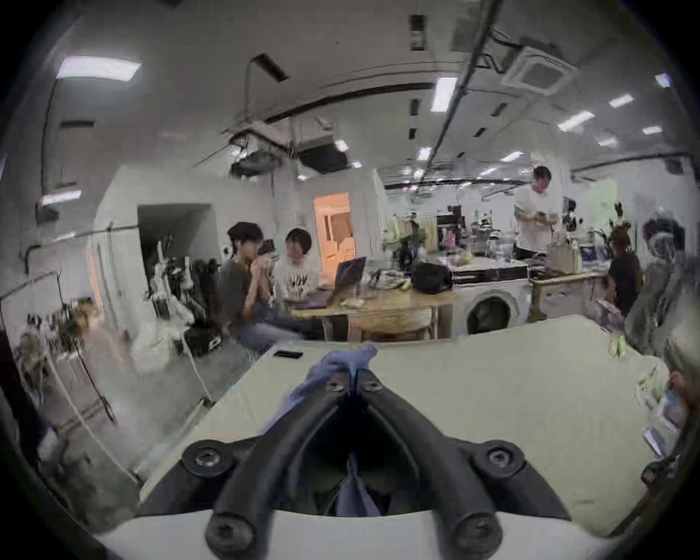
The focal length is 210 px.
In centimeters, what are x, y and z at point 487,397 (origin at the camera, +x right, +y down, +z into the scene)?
(47.7, 40.4, 54.5)

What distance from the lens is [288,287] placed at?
63.98 inches

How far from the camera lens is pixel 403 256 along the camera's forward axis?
2.50 metres

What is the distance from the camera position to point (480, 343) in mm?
881

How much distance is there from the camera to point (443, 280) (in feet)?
3.85

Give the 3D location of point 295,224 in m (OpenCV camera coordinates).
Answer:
(-1.596, -1.661, 5.820)

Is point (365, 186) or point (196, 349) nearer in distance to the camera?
point (196, 349)

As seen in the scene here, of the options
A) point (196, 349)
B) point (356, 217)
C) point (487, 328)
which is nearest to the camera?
point (487, 328)

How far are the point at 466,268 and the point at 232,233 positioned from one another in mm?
1612

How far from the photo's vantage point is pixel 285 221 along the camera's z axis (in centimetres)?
577.4

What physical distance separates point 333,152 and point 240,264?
4544 millimetres

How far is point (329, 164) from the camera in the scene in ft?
17.03

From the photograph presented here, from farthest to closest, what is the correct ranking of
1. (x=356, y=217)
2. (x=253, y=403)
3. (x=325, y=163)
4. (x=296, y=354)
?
(x=356, y=217), (x=325, y=163), (x=296, y=354), (x=253, y=403)

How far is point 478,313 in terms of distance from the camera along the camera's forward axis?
1231 mm

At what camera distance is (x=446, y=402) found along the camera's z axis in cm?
58.4

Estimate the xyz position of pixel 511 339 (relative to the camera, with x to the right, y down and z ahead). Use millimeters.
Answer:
(822, 299, 824)

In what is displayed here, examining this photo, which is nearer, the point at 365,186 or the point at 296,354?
the point at 296,354

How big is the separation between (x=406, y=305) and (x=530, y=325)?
2.529 feet

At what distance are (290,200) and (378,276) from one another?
5.17 m

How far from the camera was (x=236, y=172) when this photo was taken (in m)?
4.63

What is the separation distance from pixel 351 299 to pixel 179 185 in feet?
14.47

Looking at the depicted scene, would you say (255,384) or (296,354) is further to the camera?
(296,354)

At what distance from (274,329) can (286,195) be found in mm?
5296
